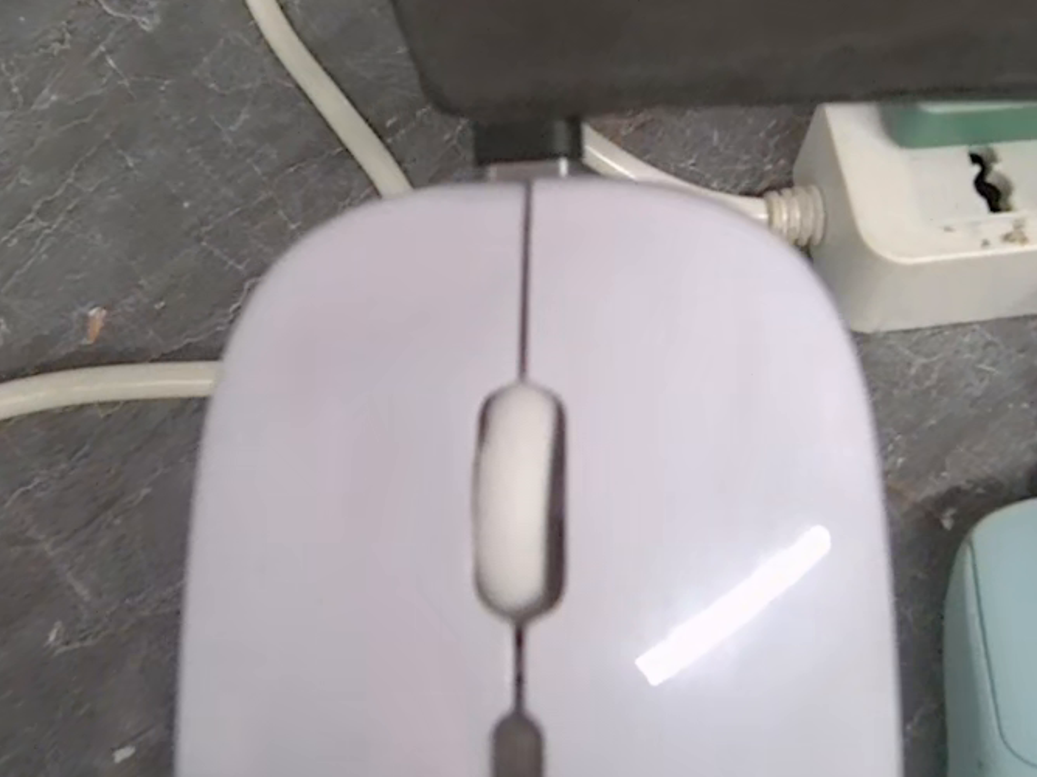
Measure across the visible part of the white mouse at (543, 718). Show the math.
Real size ≈ 5.4 cm
Edge pixels: (179, 717), (898, 719)
Size in pixels = √((898 − 179)² + (719 − 717)²) = 719 px
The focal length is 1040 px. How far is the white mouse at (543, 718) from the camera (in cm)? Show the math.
Distance = focal length × real size ÷ size in pixels = 1040 × 5.4 ÷ 719 = 7.8 cm
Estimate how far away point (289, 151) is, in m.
0.26
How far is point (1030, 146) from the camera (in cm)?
22.3
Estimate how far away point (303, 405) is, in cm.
8.3
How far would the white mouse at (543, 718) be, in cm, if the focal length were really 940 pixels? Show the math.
Distance = focal length × real size ÷ size in pixels = 940 × 5.4 ÷ 719 = 7.1 cm
